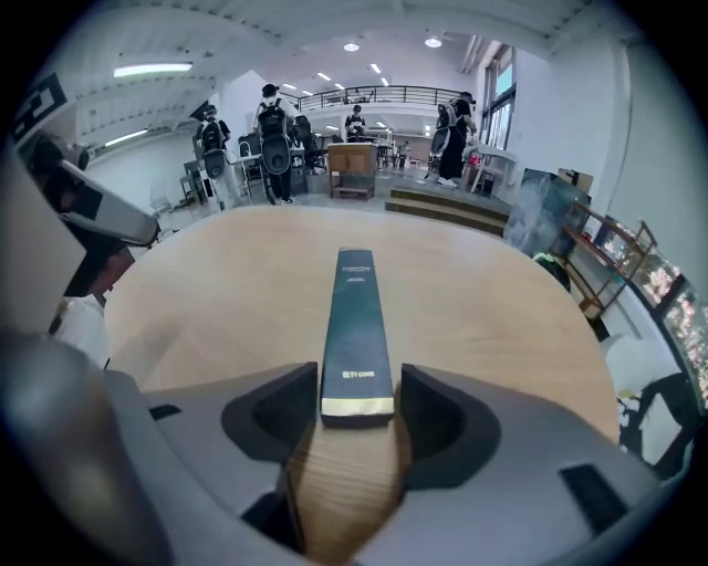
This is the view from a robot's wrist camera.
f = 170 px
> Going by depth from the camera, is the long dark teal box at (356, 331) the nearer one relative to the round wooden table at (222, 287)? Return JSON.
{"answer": true}
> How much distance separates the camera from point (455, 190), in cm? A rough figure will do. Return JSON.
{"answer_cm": 201}
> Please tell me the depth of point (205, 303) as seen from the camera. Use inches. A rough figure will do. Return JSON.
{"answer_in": 6}
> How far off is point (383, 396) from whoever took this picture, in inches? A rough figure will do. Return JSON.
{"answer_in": 3}
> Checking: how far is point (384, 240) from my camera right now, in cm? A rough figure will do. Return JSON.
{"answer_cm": 27}
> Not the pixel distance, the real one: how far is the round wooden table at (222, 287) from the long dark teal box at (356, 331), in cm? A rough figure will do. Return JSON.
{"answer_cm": 19}
